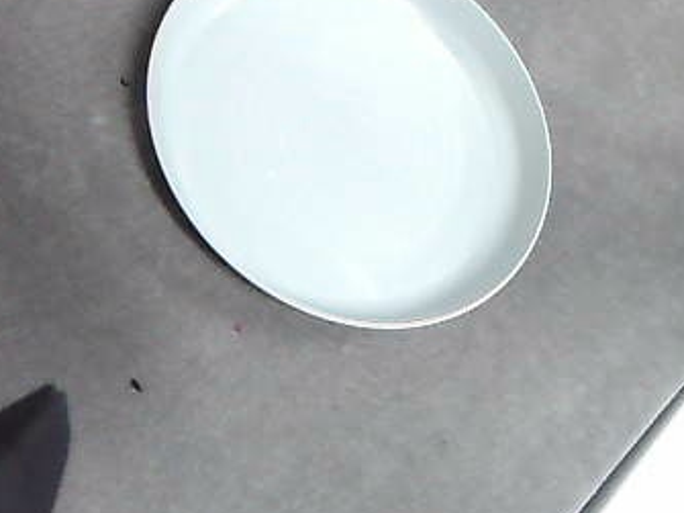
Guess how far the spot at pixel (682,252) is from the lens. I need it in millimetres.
466 millimetres
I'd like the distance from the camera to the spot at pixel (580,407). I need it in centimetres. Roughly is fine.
41 centimetres
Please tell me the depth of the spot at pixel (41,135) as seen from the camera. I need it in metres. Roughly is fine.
0.36 metres
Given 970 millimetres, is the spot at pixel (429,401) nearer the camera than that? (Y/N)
Y
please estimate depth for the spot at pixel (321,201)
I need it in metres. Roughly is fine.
0.39 metres
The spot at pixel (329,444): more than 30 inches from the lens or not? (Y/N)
N
